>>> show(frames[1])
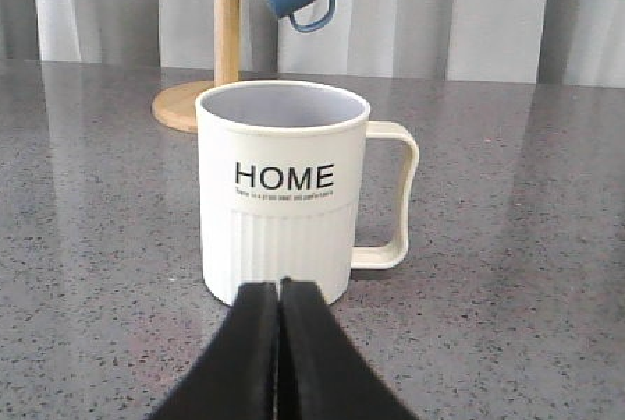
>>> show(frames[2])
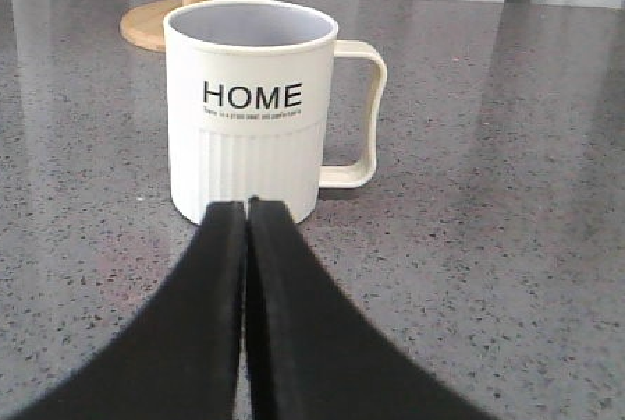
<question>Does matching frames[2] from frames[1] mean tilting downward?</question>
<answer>yes</answer>
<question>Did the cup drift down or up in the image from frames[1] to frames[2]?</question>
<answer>up</answer>
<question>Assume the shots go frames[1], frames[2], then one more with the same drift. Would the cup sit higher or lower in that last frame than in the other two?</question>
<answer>higher</answer>
